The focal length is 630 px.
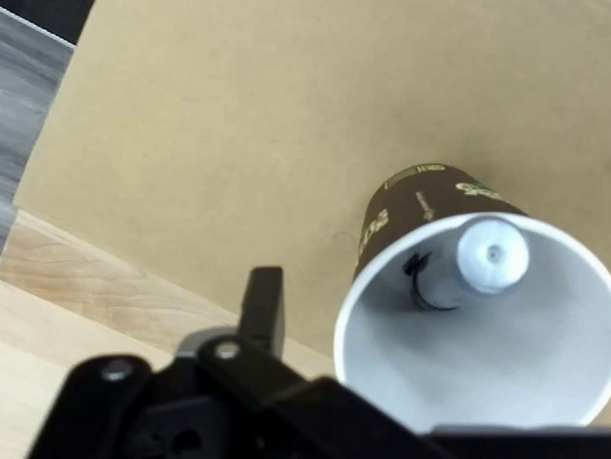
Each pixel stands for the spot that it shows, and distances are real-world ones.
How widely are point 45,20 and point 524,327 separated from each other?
116.2 centimetres

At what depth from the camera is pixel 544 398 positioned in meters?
0.209

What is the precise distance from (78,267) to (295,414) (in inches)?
13.03

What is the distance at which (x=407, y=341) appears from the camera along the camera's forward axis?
24.9cm

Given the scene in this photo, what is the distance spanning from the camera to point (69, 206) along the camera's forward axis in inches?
11.34

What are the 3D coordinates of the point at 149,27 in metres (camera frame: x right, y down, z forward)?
(-0.063, -0.082, 0.259)

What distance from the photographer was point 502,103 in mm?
265

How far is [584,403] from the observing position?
19.4 cm

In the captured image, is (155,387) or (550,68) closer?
(155,387)

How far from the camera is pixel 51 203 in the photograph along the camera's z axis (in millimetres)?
288

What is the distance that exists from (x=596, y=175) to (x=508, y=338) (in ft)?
0.304

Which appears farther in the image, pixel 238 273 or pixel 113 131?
pixel 238 273

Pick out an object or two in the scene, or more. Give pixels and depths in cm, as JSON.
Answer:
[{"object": "marker", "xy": [481, 261], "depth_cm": 14.6}]

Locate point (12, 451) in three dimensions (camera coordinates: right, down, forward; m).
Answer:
(-0.202, 0.154, 0.446)

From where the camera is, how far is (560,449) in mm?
91

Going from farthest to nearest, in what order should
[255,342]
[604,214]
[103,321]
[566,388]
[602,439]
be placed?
[103,321], [604,214], [566,388], [255,342], [602,439]

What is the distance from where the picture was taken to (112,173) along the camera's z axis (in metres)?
0.282

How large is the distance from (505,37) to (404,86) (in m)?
0.046
